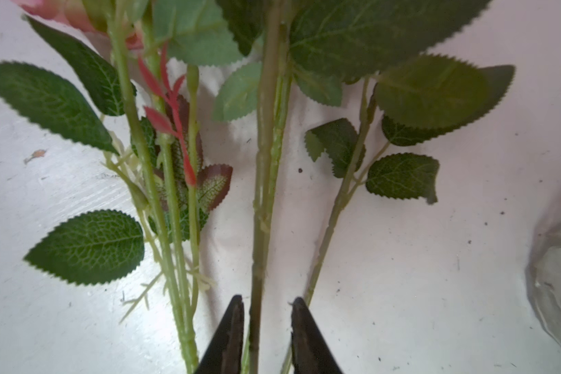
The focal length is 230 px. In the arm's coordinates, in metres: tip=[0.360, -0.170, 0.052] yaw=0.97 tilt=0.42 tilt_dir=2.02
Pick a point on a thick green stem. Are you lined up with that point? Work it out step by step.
Thick green stem: pixel (367, 110)
Where the gripper would land: (250, 263)
Error right in the picture: about 0.063 m
Error up in the picture: about 0.081 m
Picture right, in the arm's axes = (cos(yaw), sin(yaw)) = (cos(0.97), sin(0.97)) = (0.565, 0.825)
Picture up, in the arm's axes = (-sin(yaw), cos(yaw)) = (-0.825, 0.565)
Move = error right * picture right + error up * picture up = 0.063 * (0.565, 0.825) + 0.081 * (-0.825, 0.565) = (-0.031, 0.098) m
Goal = tip + move = (0.360, -0.170) + (-0.031, 0.098) = (0.329, -0.072) m
Length of the move = sqrt((-0.031)^2 + 0.098^2) = 0.103 m
Lined up (within 0.02 m)? 0.103 >= 0.02, so no
